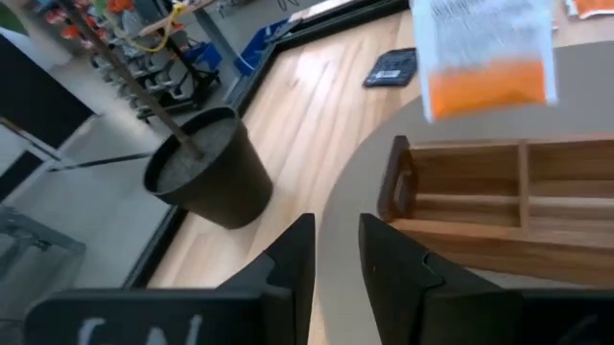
1. Is distance camera to the spot at pixel (166, 103) smaller than 20 ft? Reply YES or NO.
YES.
2. what is distance of the spot at pixel (10, 200) to the camera
Roughly 11.9 ft from the viewpoint.
3. What distance is the spot at pixel (184, 89) from the camera at?
Roughly 8.9 ft from the viewpoint.
4. Depth estimate for the spot at pixel (337, 143), please.
It's roughly 1.2 ft from the lens.
5. Depth estimate for the spot at pixel (410, 273), please.
The depth is 0.2 ft.
